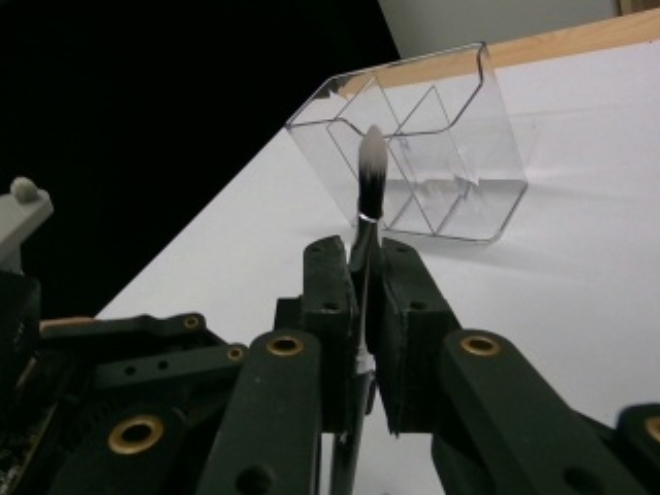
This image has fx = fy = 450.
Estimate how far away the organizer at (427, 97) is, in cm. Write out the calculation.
True span ≈ 11.8 cm
Edge pixels: (383, 64), (426, 234)
Span in the image = √((426 − 383)² + (234 − 64)²) = 175 px
Distance from the camera = focal length × true span ÷ span in the image = 450 × 11.8 ÷ 175 = 30.3 cm
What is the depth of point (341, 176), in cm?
31.7
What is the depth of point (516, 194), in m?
0.285
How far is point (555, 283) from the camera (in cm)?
23.4
